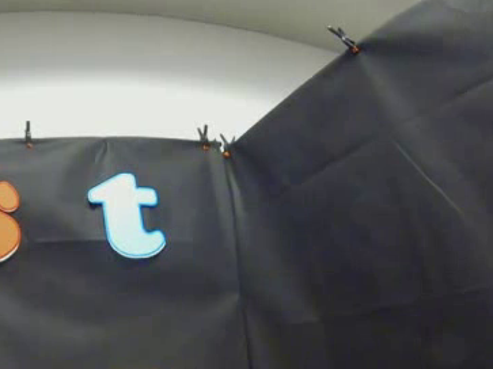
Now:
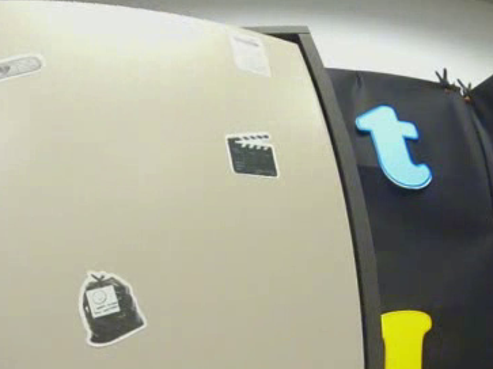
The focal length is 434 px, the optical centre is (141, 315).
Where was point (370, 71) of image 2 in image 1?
[120, 136]
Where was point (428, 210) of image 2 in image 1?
[164, 277]
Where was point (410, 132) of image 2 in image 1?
[149, 198]
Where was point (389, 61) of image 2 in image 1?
[147, 122]
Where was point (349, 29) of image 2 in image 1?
[115, 95]
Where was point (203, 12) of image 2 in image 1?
out of view
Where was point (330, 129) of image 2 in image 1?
out of view
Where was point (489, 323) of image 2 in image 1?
out of view
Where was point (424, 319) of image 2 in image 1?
out of view
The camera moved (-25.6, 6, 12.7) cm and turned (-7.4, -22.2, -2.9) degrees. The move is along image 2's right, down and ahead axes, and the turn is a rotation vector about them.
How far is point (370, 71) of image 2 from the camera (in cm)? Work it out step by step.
In image 1: (120, 136)
Lens distortion: too large to triangulate
Depth ≈ 101.8 cm
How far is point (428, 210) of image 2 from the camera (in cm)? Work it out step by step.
In image 1: (164, 277)
Lens distortion: too large to triangulate
Depth ≈ 93.9 cm
